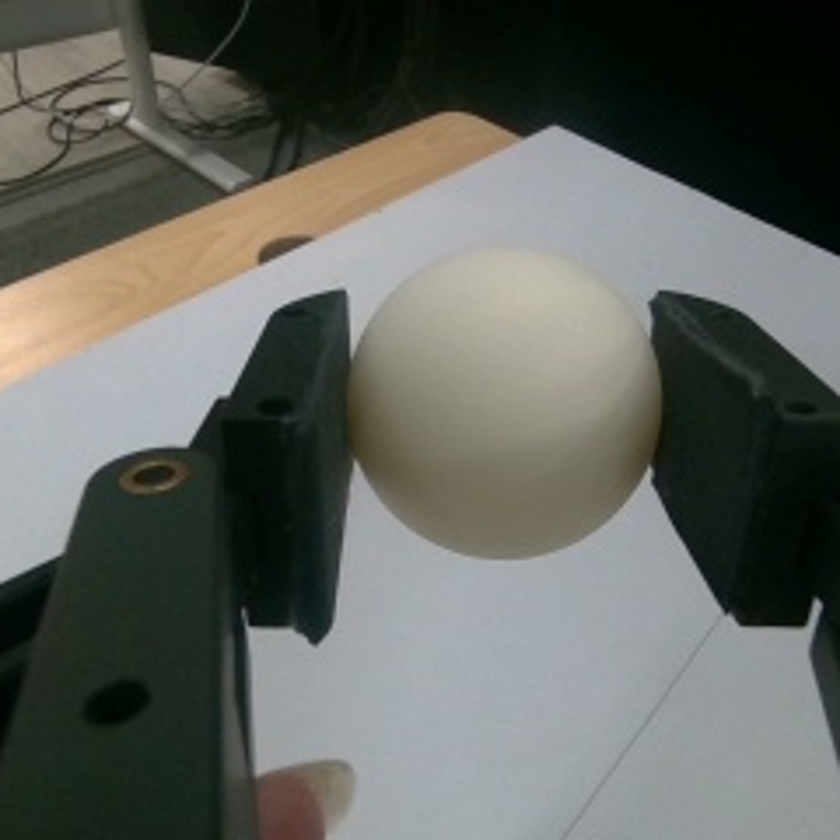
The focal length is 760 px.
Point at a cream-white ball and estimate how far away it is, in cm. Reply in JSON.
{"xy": [505, 404], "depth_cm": 9.9}
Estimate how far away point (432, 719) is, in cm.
25.7
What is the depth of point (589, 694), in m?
0.27
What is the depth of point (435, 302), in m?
0.10
